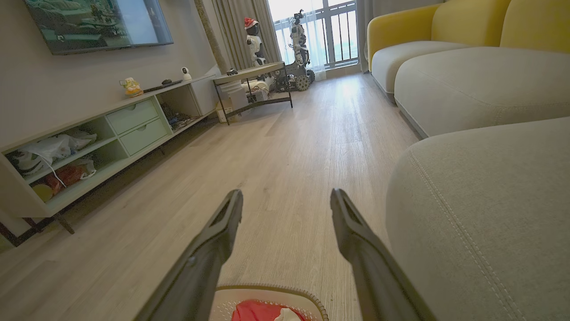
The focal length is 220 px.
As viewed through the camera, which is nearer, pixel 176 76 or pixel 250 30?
pixel 176 76

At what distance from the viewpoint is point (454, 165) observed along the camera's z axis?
1.169 feet

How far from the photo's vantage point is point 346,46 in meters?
3.523

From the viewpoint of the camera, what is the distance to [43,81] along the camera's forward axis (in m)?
1.357

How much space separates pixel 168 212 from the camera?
3.651ft

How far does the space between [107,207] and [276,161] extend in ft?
3.504

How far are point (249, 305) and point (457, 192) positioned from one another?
442 millimetres

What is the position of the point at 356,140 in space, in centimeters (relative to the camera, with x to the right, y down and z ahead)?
(44.1, -11.7, 134.4)

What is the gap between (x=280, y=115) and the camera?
7.411 feet

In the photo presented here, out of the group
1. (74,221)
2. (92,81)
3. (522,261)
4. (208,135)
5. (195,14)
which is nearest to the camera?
(522,261)

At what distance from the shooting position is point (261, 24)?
3246mm

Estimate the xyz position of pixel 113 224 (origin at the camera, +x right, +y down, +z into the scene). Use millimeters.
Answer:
(-883, 338, 1130)

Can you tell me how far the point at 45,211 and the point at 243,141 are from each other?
3.974ft

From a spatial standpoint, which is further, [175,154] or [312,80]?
[312,80]

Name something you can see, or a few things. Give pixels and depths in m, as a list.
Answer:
- dark-framed table (256, 72): 2.156 m

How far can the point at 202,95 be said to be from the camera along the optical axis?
2235 mm

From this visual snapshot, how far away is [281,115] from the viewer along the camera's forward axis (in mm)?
2251

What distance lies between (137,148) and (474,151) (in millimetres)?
1801
